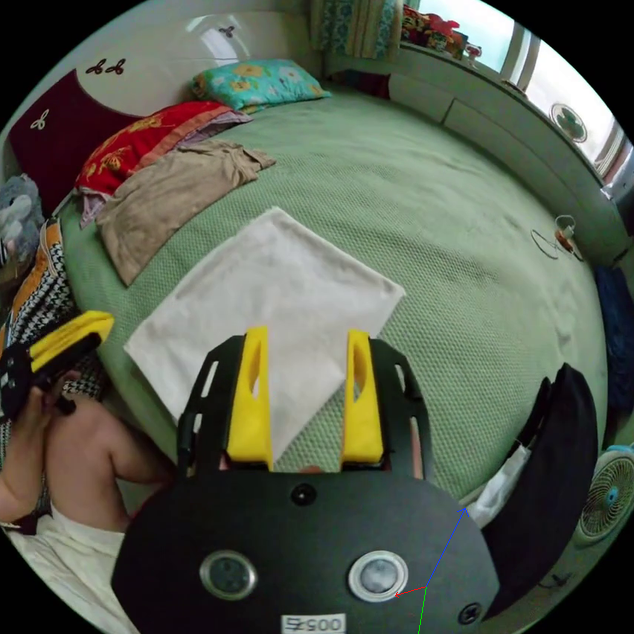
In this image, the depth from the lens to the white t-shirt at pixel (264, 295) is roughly 31.1 centimeters.
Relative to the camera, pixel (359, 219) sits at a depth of 37.9 centimeters.
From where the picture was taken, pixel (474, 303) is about 33.1 centimeters away.
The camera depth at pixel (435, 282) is 34.3 centimeters.
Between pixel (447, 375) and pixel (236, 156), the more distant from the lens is pixel (236, 156).
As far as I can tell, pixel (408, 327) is 30.4 centimeters from the camera.
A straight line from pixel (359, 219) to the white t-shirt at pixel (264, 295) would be 23.5 centimeters long.
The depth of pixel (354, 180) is 43.2 centimeters.
